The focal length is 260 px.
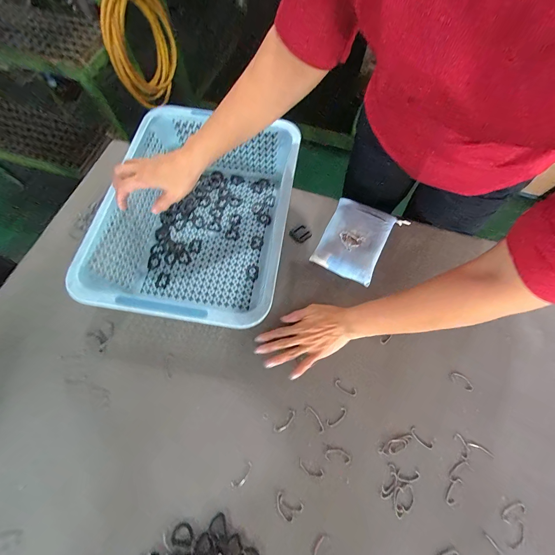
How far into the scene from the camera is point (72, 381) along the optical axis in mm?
427

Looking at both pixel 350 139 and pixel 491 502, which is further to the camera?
pixel 350 139

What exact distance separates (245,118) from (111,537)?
0.600 m

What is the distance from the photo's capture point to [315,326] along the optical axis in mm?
436

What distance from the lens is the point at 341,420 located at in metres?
0.406

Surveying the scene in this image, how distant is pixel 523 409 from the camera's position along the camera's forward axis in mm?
405

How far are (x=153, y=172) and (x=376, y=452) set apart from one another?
522 millimetres

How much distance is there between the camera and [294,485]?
376 mm

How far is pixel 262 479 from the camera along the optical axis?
0.377m

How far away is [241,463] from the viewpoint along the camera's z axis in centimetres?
38.3

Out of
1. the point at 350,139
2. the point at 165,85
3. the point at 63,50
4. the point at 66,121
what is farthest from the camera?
the point at 165,85

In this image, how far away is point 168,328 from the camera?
45.3cm

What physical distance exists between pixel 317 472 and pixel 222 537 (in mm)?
152

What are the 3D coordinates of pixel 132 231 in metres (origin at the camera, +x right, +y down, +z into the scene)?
(-0.263, -0.084, 0.471)

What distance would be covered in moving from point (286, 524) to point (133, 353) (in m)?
0.345

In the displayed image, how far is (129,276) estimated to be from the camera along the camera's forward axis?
470 mm

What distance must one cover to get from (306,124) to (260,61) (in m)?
0.275

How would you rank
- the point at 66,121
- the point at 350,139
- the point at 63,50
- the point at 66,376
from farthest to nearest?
the point at 66,121 > the point at 63,50 > the point at 350,139 > the point at 66,376

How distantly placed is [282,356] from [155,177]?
328 millimetres

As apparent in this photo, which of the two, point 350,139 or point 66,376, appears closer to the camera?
point 66,376

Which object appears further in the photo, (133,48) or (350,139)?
(133,48)

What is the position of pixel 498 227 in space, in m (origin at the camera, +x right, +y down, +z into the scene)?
(0.423, -0.095, 0.497)

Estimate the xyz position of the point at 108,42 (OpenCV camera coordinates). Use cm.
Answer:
(-66.5, -92.4, 102.2)
